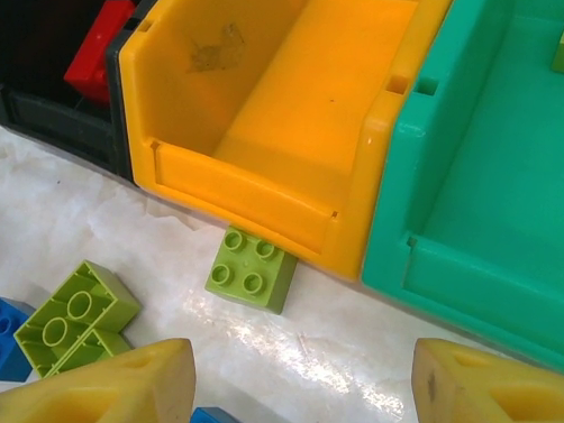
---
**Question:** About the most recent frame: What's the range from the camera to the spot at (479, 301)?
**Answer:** 0.146 metres.

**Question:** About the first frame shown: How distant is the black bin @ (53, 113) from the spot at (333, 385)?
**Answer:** 0.201 metres.

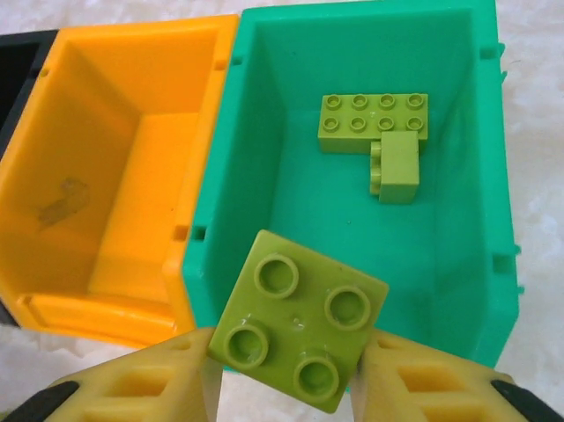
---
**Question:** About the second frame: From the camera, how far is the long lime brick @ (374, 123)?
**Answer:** 0.205 metres.

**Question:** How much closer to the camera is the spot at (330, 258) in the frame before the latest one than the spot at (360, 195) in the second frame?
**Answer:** 0.042 metres.

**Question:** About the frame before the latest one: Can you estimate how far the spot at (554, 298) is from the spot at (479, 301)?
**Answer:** 0.022 metres.

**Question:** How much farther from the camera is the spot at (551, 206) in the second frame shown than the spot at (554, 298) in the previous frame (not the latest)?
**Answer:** 0.056 metres.

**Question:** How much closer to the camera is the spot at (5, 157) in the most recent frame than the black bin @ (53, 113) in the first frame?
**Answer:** 0.059 metres.

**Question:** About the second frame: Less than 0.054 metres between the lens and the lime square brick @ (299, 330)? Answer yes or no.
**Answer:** No.

